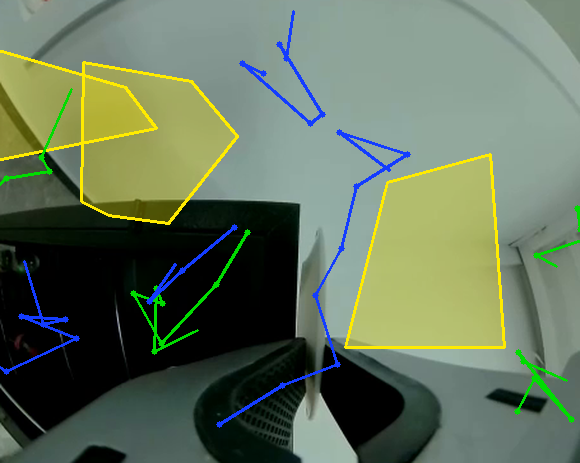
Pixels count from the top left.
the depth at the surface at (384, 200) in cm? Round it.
About 67 cm.
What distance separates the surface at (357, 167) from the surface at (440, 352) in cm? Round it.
About 97 cm.
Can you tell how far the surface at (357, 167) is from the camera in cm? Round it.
About 56 cm.
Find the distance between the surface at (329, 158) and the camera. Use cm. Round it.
About 54 cm.
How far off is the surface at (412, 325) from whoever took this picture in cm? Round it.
About 76 cm.
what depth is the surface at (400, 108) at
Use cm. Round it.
About 38 cm.
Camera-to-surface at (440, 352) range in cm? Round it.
About 68 cm.
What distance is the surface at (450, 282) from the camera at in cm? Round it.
About 83 cm.
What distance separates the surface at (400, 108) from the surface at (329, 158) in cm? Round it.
About 23 cm.
